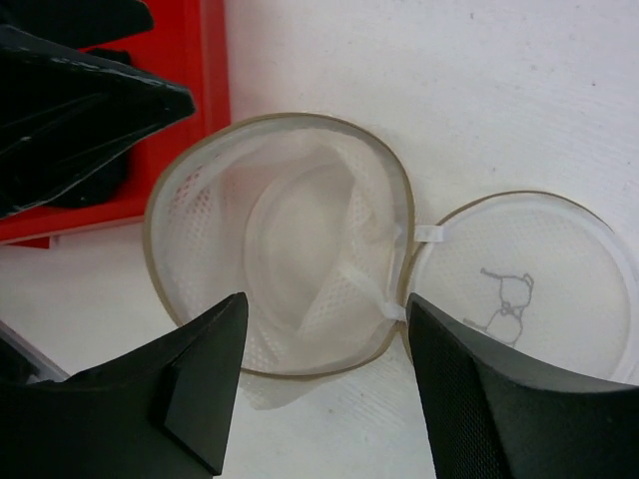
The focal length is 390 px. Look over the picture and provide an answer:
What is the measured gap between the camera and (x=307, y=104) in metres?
0.343

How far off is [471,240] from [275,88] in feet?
0.713

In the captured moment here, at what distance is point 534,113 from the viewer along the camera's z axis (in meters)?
0.294

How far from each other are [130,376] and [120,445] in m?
0.013

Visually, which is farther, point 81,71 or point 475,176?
point 475,176

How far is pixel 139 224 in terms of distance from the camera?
37.2 cm

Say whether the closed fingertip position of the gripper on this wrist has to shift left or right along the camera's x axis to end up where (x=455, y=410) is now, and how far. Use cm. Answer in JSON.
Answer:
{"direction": "right", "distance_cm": 3.1}

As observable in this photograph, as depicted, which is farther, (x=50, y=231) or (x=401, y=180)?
(x=50, y=231)

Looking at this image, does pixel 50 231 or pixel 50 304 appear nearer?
pixel 50 231

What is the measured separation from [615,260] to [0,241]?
0.483 m

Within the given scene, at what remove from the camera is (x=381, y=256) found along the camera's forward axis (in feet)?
0.833

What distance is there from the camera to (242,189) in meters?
0.347

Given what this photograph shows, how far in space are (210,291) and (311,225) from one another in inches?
4.95

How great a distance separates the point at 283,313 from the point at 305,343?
91 millimetres

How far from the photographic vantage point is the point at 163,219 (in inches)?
7.95

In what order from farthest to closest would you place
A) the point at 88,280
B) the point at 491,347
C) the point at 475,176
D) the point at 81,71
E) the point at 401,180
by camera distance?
the point at 88,280 → the point at 475,176 → the point at 401,180 → the point at 81,71 → the point at 491,347

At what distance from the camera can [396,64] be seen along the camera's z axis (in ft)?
1.069

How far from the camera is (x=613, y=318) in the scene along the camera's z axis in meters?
0.266

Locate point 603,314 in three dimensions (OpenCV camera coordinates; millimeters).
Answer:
(190, 48, 267)

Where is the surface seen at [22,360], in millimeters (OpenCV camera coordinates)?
(-299, 113, 380)

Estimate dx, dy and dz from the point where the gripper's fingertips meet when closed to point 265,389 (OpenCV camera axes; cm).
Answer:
(-3.2, 5.9, 6.1)

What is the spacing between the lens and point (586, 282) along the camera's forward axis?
0.893ft

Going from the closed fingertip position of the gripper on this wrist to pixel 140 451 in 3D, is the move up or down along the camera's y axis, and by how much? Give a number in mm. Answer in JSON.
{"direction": "down", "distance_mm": 17}

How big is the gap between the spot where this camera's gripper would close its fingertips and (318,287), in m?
0.172

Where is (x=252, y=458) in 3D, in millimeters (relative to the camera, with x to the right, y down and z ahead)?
(-61, 174, 317)

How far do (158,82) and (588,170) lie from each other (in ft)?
0.936

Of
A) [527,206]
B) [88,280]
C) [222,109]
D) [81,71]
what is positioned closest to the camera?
[81,71]
